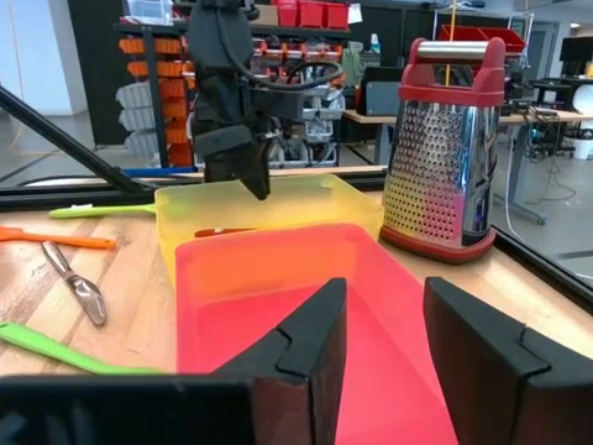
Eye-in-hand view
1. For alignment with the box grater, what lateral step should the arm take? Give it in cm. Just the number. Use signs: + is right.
+10.6
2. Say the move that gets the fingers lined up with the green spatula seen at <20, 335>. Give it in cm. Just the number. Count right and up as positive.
(-29.7, -15.8)
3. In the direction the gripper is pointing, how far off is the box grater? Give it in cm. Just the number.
38.2
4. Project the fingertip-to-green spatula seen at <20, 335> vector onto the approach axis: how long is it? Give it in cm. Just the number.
19.4
